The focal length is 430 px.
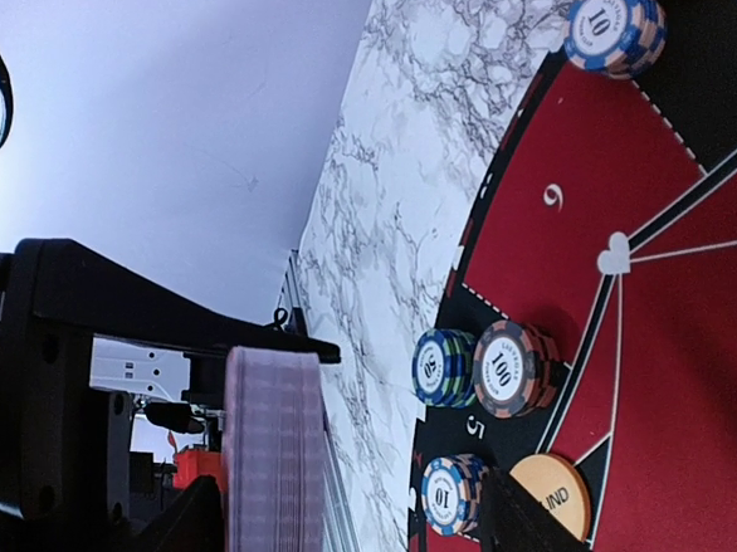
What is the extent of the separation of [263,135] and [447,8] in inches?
13.40

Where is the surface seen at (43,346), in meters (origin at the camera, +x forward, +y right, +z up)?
(0.084, -0.079, -0.017)

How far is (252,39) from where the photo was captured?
47.1 centimetres

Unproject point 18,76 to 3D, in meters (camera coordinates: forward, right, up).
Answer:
(0.403, -0.464, 0.270)

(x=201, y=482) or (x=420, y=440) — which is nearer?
(x=201, y=482)

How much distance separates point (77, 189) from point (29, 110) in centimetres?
14.2

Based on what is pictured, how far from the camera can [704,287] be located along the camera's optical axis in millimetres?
106

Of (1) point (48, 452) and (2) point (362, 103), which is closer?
(1) point (48, 452)

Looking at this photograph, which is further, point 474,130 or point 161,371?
point 161,371

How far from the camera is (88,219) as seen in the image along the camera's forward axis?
565 millimetres

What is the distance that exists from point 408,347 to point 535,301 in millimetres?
122

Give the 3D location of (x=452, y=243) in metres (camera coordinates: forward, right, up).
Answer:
(0.251, 0.049, 0.019)

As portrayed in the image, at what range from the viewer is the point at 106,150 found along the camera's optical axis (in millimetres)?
508

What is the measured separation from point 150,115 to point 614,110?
542mm

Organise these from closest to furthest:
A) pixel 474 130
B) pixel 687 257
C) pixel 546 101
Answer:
pixel 687 257, pixel 546 101, pixel 474 130

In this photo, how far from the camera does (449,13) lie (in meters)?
0.27

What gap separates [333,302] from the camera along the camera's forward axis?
0.44 m

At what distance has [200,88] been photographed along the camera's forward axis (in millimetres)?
494

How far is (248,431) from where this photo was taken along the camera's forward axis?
0.07 meters

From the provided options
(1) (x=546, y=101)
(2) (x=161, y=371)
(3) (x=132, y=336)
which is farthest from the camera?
(2) (x=161, y=371)

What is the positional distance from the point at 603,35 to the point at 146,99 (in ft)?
1.76

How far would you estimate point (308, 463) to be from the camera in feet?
0.22

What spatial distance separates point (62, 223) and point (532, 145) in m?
0.66
